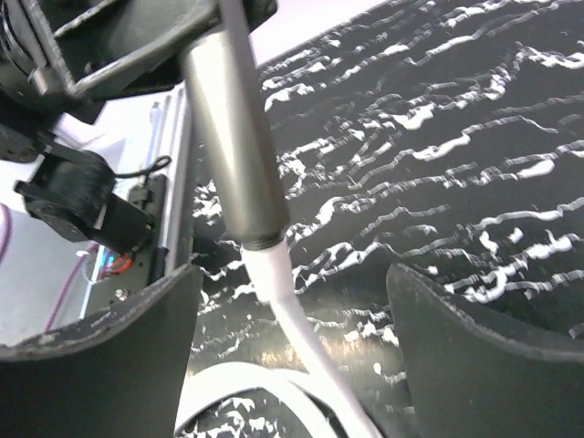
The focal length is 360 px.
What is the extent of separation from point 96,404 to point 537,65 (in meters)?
0.43

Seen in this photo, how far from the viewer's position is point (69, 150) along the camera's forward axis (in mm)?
389

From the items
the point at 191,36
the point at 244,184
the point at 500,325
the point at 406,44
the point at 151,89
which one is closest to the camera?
the point at 500,325

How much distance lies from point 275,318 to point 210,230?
0.498ft

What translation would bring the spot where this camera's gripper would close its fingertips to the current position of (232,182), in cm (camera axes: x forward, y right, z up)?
(0.3, -2.5, 3.7)

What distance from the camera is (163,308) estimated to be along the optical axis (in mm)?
108

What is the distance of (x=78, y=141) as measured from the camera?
72.5 cm

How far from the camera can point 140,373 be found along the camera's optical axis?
9.2cm

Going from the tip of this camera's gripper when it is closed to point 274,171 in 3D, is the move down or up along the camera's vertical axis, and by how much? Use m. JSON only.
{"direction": "up", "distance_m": 0.042}

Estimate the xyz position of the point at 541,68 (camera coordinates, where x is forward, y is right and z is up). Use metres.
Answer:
(0.339, 0.236, 0.148)

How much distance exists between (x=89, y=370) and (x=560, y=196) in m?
0.33

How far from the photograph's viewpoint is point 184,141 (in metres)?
0.56

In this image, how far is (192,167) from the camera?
0.52 m

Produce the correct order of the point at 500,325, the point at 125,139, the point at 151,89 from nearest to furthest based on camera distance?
the point at 500,325 → the point at 151,89 → the point at 125,139

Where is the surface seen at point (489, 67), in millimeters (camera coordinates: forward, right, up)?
(367, 201, 161)

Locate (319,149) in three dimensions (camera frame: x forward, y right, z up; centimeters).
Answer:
(41.8, 2.8, 8.6)

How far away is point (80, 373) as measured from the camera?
6.8 centimetres

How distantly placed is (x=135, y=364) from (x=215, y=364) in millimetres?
271

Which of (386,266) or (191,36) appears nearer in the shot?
(191,36)

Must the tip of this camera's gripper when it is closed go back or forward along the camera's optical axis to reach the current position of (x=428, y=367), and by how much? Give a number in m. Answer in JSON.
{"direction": "back", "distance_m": 0.048}

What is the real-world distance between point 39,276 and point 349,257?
50.5cm

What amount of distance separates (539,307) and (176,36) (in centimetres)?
27.5

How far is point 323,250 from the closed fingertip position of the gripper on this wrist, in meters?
0.20

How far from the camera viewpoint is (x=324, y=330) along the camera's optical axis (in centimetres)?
30.9

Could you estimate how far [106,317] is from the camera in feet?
0.29

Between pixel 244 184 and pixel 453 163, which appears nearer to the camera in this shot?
pixel 244 184

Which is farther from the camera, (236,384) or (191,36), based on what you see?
(236,384)
